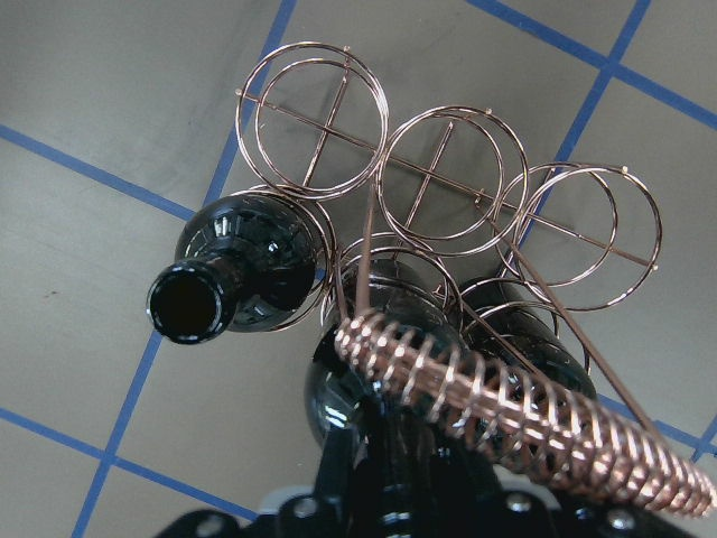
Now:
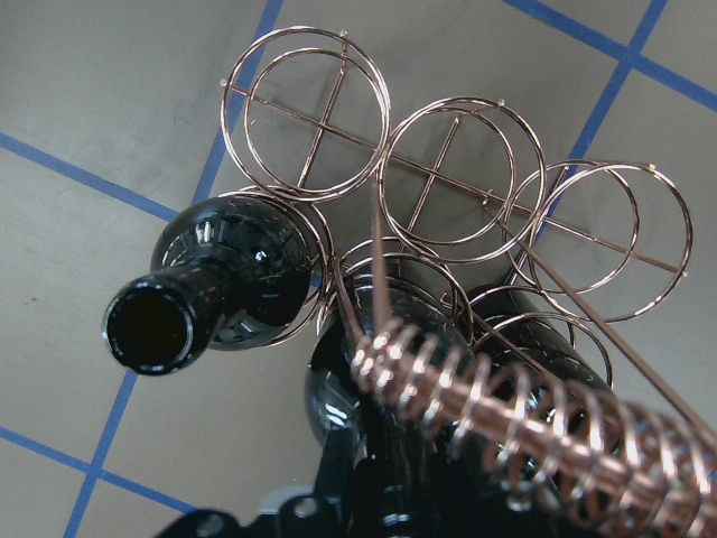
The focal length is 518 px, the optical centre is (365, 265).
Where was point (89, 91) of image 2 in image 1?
[109, 97]
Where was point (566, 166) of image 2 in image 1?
[552, 168]
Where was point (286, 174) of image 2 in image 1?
[293, 174]
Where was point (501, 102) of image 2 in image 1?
[488, 111]
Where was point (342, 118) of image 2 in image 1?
[344, 122]
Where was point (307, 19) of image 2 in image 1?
[313, 30]
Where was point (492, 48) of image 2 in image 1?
[483, 59]
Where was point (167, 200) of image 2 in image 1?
[181, 198]
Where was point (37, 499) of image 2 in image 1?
[52, 485]
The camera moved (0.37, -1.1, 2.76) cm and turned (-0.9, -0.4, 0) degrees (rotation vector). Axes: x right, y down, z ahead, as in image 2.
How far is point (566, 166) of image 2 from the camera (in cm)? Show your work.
Match in image 1: (552, 168)
Lens distortion: small
Corrected for the turn = (552, 168) rotated by (0.9, 0.4, 0) degrees = (557, 159)
Shift in x = 557 − 566 = -9 px, too small to triangulate
Depth by eye ≈ 37.3 cm
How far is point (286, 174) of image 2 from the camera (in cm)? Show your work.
Match in image 1: (293, 174)
Lens distortion: small
Corrected for the turn = (293, 174) rotated by (0.9, 0.4, 0) degrees = (296, 166)
Shift in x = 296 − 286 = 10 px
Pixels from centre = 296 − 365 = -69 px
Depth = (focal length × move right − pixels from centre × move ahead) / shift = (518 × 0.37 − (-69) × 2.76) / 10 = (191.66 − (-190.44)) / 10 = 382.1 / 10 = 38.2 cm
